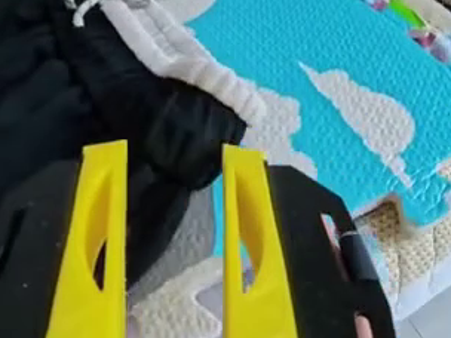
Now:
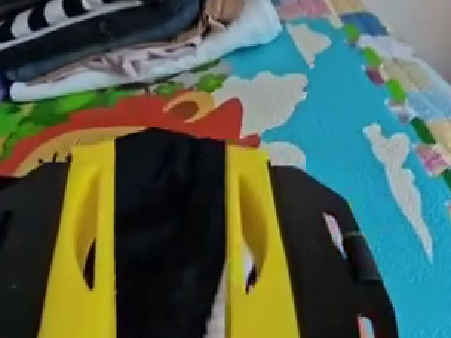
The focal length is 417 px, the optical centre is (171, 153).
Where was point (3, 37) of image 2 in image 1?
out of view
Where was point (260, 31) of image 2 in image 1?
out of view
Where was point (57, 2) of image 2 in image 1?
out of view
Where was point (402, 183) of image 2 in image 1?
out of view
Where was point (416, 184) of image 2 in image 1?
out of view
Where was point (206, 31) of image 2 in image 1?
out of view
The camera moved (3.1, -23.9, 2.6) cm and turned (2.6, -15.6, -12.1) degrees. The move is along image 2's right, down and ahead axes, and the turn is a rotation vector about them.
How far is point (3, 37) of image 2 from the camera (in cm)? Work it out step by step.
In image 1: out of view, so can't triangulate
Estimated depth ≈ 77.3 cm
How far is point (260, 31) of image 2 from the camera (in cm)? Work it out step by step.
In image 1: out of view, so can't triangulate
Estimated depth ≈ 73.7 cm
